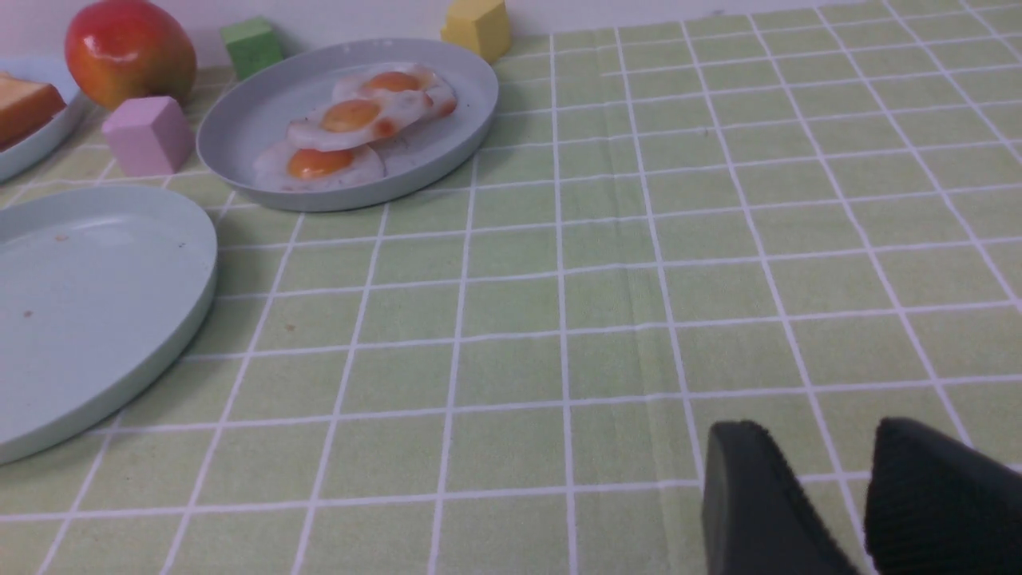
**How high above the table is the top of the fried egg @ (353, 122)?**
2.5 cm

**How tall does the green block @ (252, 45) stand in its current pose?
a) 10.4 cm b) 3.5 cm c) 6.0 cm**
b)

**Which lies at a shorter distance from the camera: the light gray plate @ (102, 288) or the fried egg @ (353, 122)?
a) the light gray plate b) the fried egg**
a)

